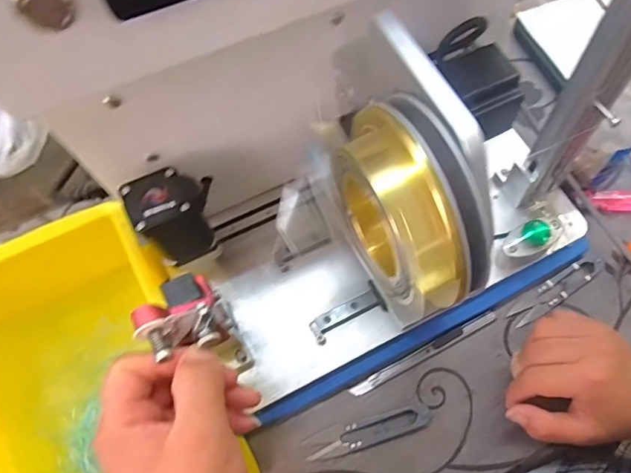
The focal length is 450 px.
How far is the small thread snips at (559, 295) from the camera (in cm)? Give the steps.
Edges: (508, 319), (601, 260)
True span ≈ 10.0 cm
Span in pixels = √((601 - 508)² + (319 - 260)²) = 110 px
Distance from the camera = focal length × true span / span in pixels = 450 × 10.0 / 110 = 40.9 cm
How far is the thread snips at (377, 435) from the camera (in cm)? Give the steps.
Edges: (306, 458), (432, 415)
True span ≈ 10.7 cm
Span in pixels = √((432 - 306)² + (458 - 415)²) = 133 px
Distance from the camera = focal length × true span / span in pixels = 450 × 10.7 / 133 = 36.2 cm
